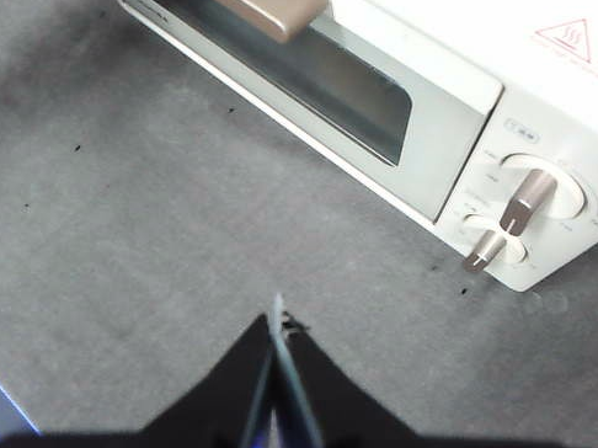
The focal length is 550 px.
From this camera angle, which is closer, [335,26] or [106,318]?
[335,26]

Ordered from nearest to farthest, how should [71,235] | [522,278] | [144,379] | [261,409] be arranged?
[261,409]
[522,278]
[144,379]
[71,235]

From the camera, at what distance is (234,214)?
40.1 centimetres

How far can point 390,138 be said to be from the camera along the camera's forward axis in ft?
0.987

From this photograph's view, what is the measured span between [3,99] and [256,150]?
213 mm

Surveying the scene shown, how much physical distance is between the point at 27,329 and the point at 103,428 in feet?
0.291

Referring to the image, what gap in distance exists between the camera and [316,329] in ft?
1.222

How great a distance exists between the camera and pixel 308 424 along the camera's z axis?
0.085 m

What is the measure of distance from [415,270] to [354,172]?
78 mm

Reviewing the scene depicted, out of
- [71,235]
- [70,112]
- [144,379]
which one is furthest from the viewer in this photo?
[70,112]

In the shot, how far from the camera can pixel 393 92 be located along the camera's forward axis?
0.260 metres

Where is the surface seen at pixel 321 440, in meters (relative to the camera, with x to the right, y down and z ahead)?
(0.003, 0.030, 0.079)

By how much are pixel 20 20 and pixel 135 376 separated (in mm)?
318

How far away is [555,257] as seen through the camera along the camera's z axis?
0.277 m

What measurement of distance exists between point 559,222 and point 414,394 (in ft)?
0.525

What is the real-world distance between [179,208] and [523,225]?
247mm

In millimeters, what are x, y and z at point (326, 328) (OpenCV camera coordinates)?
(18, 70, 372)

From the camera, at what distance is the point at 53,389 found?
36.7 cm

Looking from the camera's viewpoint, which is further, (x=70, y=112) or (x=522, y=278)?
(x=70, y=112)

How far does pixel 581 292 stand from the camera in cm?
37.2

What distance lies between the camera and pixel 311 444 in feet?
0.271

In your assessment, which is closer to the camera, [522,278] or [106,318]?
[522,278]

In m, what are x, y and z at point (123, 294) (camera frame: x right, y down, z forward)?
(-0.123, 0.050, 0.385)
